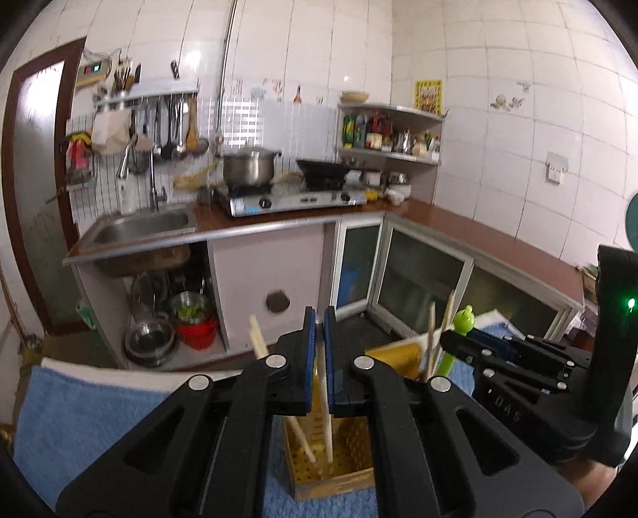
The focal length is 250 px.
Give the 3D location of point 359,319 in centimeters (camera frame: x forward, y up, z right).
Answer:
(154.9, -42.4, 26.7)

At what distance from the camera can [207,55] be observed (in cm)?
93.3

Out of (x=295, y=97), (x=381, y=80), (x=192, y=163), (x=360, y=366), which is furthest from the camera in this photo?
(x=381, y=80)

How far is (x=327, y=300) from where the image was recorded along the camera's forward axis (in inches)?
53.21

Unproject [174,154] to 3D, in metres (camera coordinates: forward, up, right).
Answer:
(1.000, 0.494, -0.716)

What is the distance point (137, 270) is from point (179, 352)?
469mm

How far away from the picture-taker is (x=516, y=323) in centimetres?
77.4

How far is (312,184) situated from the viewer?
1.269 m

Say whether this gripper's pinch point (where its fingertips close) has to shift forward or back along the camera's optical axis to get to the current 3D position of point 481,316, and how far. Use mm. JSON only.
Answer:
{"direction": "forward", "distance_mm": 359}

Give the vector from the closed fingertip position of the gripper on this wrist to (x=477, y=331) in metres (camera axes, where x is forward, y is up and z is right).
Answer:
(0.031, -0.028, 0.128)

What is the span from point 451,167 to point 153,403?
183.5cm

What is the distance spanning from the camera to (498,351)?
0.452ft

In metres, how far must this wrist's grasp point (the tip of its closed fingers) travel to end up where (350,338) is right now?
0.035

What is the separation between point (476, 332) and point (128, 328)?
1536 millimetres

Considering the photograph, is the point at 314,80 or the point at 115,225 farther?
the point at 314,80

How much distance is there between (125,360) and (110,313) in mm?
237

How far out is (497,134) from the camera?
1087 millimetres

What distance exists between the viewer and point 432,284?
1.140m

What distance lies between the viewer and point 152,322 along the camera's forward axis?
1012 mm

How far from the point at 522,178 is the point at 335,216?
115.1 centimetres

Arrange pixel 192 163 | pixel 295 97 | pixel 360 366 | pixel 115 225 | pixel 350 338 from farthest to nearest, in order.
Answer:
pixel 295 97, pixel 192 163, pixel 115 225, pixel 350 338, pixel 360 366

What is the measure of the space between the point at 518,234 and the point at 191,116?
197.2cm

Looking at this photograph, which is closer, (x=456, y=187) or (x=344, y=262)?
(x=344, y=262)

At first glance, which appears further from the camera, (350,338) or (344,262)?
(344,262)

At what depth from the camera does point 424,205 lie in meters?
1.573

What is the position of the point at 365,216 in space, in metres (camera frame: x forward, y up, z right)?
(1.229, 0.193, 0.239)

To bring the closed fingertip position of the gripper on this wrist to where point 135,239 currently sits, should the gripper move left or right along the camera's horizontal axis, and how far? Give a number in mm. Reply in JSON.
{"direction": "left", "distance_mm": 671}
